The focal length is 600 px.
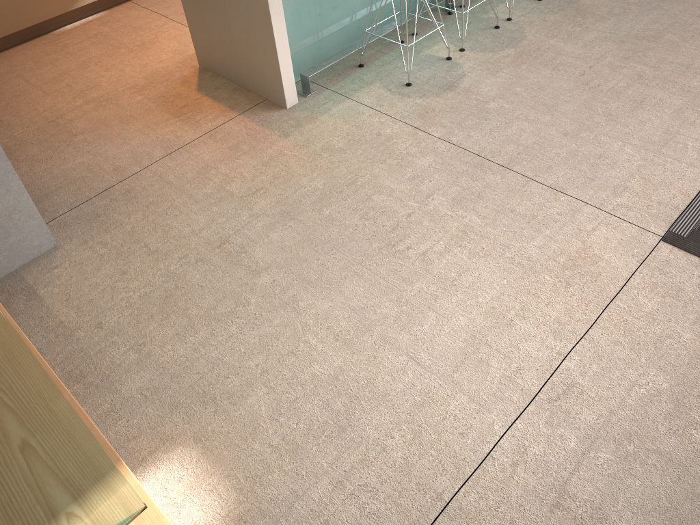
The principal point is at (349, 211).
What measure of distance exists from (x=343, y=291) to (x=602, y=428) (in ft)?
3.09

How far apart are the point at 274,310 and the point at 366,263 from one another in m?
0.39

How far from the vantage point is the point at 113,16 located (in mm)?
4249

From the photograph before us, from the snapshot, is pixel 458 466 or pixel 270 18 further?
pixel 270 18

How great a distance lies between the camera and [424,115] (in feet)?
9.84

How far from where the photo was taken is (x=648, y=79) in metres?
3.08

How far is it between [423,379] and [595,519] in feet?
1.94

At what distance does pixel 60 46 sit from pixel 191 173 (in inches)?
73.6

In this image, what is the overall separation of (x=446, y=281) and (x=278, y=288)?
62 cm

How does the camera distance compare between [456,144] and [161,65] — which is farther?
[161,65]

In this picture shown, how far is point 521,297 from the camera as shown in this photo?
6.92ft

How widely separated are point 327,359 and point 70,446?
2.98ft

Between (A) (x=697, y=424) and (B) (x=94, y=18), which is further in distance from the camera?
(B) (x=94, y=18)

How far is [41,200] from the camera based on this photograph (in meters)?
2.75

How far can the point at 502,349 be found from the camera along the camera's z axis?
1.96m

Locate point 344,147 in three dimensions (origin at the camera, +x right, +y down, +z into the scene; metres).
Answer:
(-0.02, -0.30, 2.86)

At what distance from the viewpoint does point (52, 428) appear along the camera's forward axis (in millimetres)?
1173

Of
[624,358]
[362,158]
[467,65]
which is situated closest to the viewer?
[624,358]

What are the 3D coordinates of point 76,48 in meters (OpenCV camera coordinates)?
(-1.77, -1.06, 3.92)

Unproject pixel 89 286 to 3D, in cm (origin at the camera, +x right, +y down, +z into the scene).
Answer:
(-100, 29, 232)

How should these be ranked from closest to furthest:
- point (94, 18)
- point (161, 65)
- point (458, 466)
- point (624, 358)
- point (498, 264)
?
1. point (458, 466)
2. point (624, 358)
3. point (498, 264)
4. point (161, 65)
5. point (94, 18)

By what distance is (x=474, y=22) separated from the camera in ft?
12.2

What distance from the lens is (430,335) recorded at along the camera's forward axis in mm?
2020
